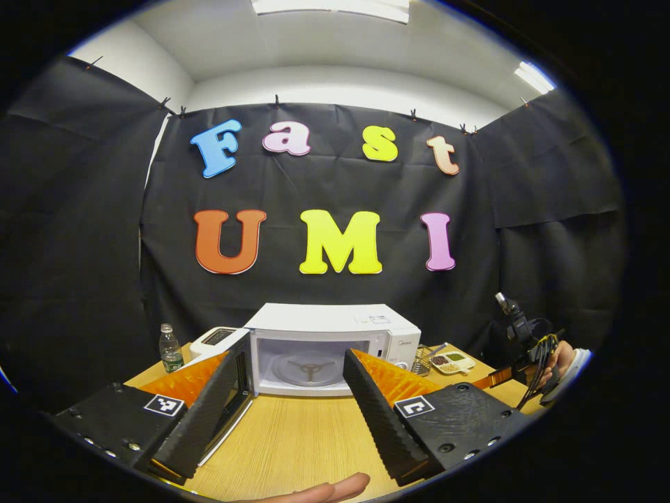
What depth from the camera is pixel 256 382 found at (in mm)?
404

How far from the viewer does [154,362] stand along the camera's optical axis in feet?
2.08

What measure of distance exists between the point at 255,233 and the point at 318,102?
895mm

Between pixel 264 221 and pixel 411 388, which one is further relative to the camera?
pixel 264 221

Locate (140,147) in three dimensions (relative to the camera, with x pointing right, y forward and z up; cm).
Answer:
(-84.5, 60.8, 56.1)

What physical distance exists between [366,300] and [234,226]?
644mm

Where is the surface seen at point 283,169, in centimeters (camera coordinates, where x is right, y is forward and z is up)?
(-21.5, 89.4, 40.9)

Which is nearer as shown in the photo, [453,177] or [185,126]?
[185,126]

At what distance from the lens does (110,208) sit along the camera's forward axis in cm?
51.5

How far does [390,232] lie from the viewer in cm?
96.7

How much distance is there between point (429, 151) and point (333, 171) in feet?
1.97

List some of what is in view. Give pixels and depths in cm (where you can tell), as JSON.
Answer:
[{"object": "white microwave", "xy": [341, 327], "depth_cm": 47.8}, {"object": "water bottle", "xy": [171, 350]}, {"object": "glass turntable", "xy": [308, 368]}]

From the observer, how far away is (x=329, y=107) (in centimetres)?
97.3

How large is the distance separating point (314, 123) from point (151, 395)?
1.21 metres

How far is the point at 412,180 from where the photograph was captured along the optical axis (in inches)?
39.60

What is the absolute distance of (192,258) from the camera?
30.24 inches

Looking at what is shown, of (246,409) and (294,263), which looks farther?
(294,263)

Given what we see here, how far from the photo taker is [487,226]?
1.05 m
